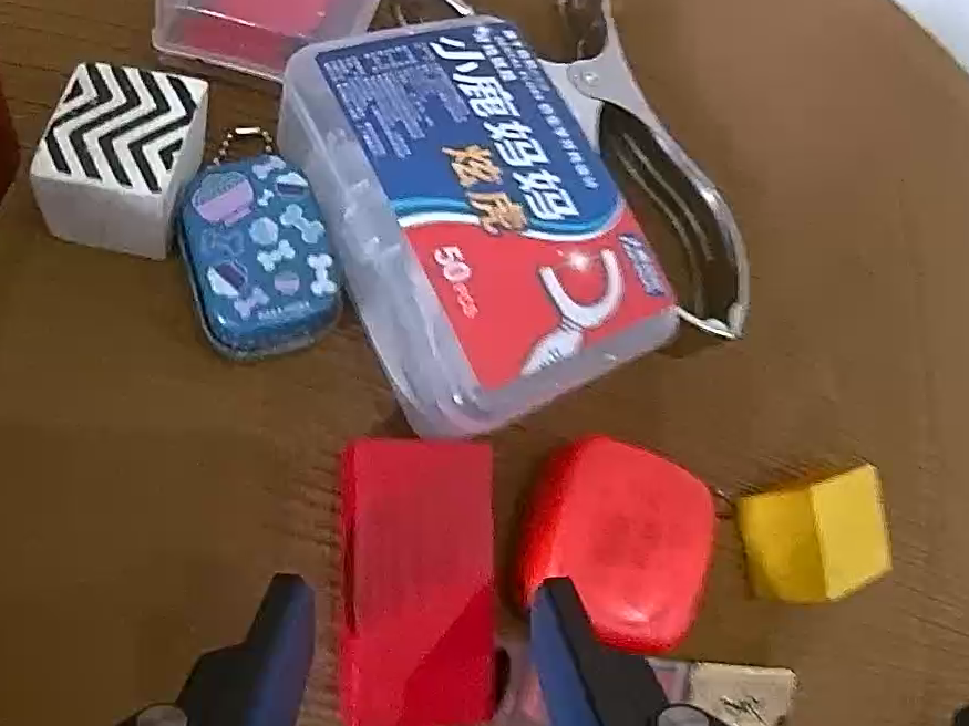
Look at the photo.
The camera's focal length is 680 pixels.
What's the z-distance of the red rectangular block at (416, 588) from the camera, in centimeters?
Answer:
Depth: 13.6 centimeters.
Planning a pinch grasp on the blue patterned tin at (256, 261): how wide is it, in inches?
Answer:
My estimate is 1.2 inches.
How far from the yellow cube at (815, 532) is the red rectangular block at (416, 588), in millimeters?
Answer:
Straight line: 108 millimeters.
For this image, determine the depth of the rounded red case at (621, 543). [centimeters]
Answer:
Approximately 14.4 centimeters.
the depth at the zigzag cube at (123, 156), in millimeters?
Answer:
The zigzag cube at (123, 156) sits about 117 millimeters away.
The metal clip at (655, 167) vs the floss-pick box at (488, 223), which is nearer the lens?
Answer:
The floss-pick box is nearer.
